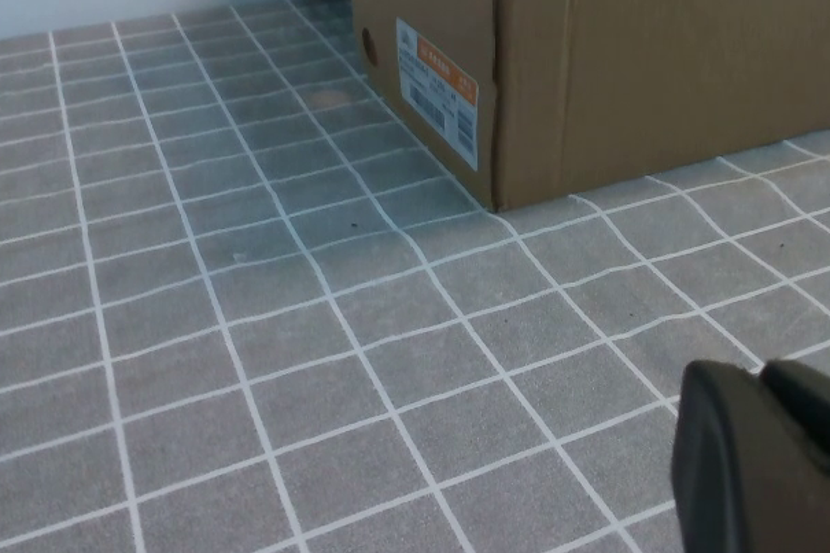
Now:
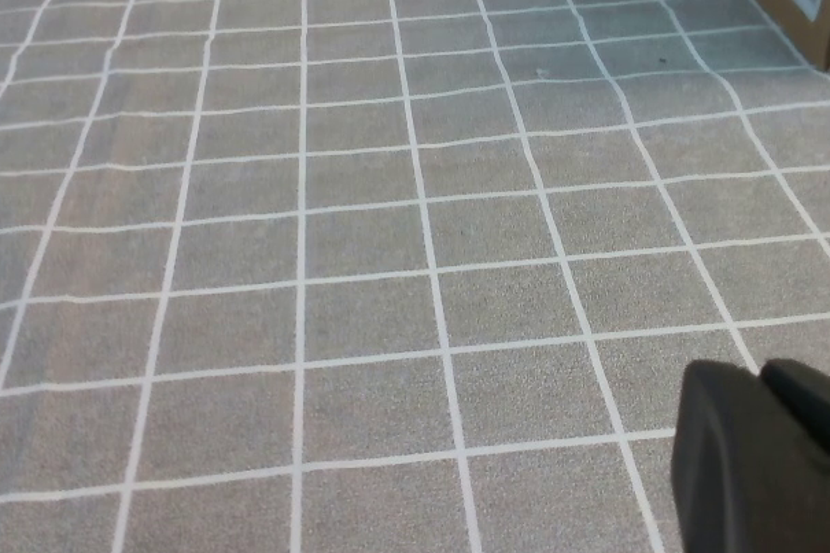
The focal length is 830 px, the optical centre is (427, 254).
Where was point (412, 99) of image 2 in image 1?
[104, 308]
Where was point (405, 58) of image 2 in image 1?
[95, 263]
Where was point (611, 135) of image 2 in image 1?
[310, 309]
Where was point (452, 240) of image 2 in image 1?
[152, 461]
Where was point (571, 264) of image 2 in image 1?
[279, 458]
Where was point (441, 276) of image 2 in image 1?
[141, 506]
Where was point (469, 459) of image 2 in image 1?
out of view
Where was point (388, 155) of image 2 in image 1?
[79, 377]
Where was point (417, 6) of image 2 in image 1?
[108, 205]
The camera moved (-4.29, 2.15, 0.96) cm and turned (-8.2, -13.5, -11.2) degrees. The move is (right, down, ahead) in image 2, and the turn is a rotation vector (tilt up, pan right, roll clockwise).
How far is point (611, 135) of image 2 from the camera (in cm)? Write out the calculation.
Same point in image 1: (310, 309)
Lens distortion: small
Corrected for the turn = (310, 309) rotated by (8.2, 13.5, 11.2) degrees = (509, 186)
Parallax in x = 509 - 611 = -102 px
Pixels from centre = 509 - 427 = 82 px
Depth = (focal length * move right - pixels from centre * move ahead) / parallax = (830 * (-4.29) - 82 * 0.96) / (-102) = (-3560.7 - 78.72) / (-102) = -3639.42 / (-102) = 35.7 cm
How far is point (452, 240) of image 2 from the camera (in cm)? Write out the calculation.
Same point in image 1: (152, 461)
Lens distortion: small
Corrected for the turn = (152, 461) rotated by (8.2, 13.5, 11.2) degrees = (339, 297)
Parallax in x = 339 - 452 = -113 px
Pixels from centre = 339 - 427 = -88 px
Depth = (focal length * move right - pixels from centre * move ahead) / parallax = (830 * (-4.29) - (-88) * 0.96) / (-113) = (-3560.7 - (-84.48)) / (-113) = -3476.22 / (-113) = 30.8 cm
